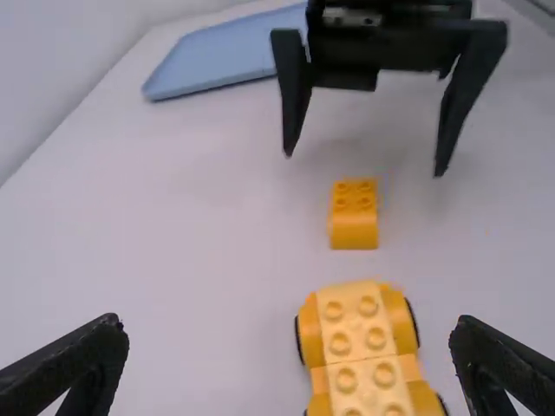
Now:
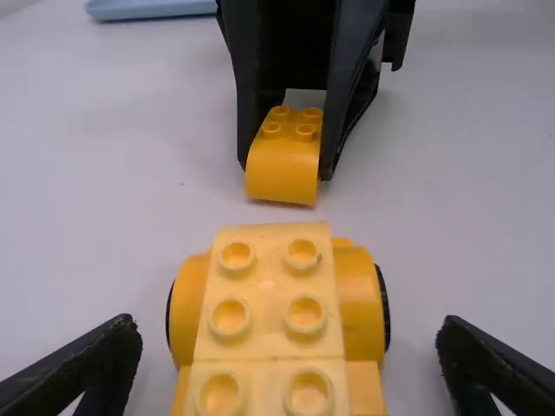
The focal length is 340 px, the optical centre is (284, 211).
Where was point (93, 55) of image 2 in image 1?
[164, 136]
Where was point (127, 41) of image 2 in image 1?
[185, 117]
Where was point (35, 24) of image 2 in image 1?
[105, 112]
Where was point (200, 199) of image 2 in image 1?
[293, 251]
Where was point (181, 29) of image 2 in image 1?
[225, 99]
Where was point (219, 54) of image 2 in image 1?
[264, 120]
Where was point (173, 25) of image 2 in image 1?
[217, 95]
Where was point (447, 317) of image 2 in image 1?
on the gripper
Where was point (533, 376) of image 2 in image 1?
on the gripper
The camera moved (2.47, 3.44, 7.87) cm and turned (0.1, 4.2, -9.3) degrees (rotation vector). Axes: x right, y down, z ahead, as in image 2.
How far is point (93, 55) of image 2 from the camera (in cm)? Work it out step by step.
Same point in image 1: (164, 136)
Lens distortion: small
Corrected for the turn = (164, 136) rotated by (-0.1, -4.2, 9.3) degrees = (150, 114)
Disparity in y = 114 - 55 = 59 px
Pixels from centre = 114 - 211 = -97 px
Depth = (focal length * move down - pixels from centre * move ahead) / disparity = (340 * 3.44 - (-97) * 7.87) / 59 = (1169.6 - (-763.39)) / 59 = 1932.99 / 59 = 32.8 cm
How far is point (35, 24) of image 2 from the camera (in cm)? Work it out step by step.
Same point in image 1: (105, 112)
Lens distortion: small
Corrected for the turn = (105, 112) rotated by (-0.1, -4.2, 9.3) degrees = (92, 78)
Disparity in x = 92 - 35 = 57 px
Pixels from centre = 92 - 284 = -192 px
Depth = (focal length * move right - pixels from centre * move ahead) / disparity = (340 * 2.47 - (-192) * 7.87) / 57 = (839.8 - (-1511.04)) / 57 = 2350.84 / 57 = 41.2 cm
